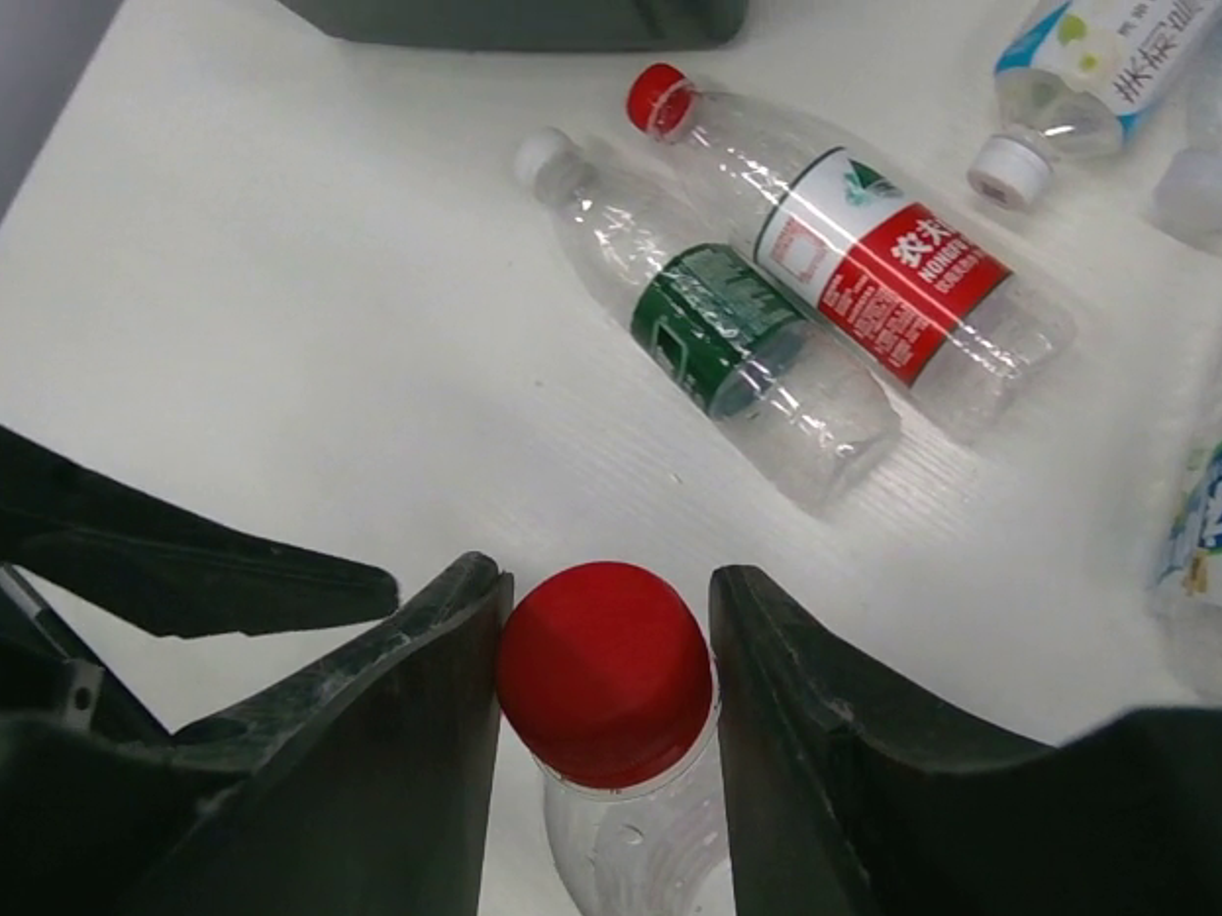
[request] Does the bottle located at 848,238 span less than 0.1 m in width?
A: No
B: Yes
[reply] B
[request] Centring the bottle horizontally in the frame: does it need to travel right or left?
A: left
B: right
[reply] A
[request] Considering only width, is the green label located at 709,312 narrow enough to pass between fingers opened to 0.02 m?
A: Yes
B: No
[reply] B
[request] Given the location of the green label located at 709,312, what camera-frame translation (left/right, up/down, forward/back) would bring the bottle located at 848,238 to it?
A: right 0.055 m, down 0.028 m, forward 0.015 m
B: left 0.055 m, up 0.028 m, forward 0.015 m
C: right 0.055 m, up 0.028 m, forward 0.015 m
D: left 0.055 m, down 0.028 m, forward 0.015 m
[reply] D
